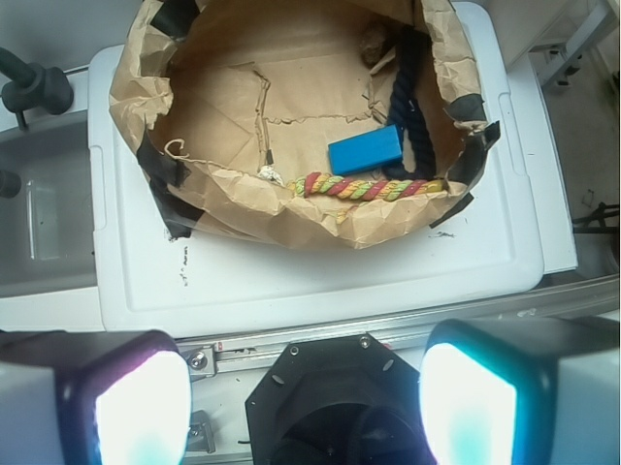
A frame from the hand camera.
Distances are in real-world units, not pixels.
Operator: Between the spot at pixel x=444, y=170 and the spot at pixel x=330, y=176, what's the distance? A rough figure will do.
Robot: 10 cm
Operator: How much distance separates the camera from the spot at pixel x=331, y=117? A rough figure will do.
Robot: 30 cm
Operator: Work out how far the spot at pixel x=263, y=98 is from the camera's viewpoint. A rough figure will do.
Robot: 30 cm
